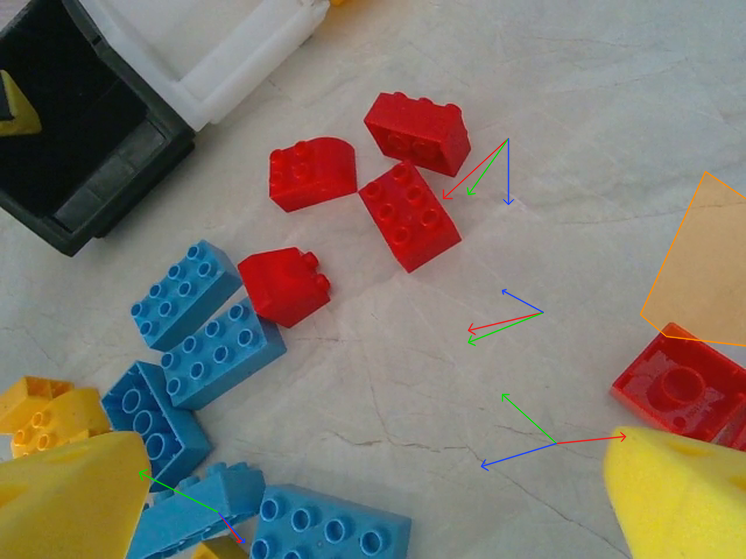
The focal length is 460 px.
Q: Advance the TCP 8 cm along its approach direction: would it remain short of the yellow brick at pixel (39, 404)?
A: yes
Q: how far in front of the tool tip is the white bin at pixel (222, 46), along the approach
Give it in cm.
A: 25.2 cm
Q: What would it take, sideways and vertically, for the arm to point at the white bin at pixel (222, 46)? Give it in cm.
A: left by 9.4 cm and up by 7.8 cm
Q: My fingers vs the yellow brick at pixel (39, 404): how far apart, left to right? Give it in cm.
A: left by 19.9 cm
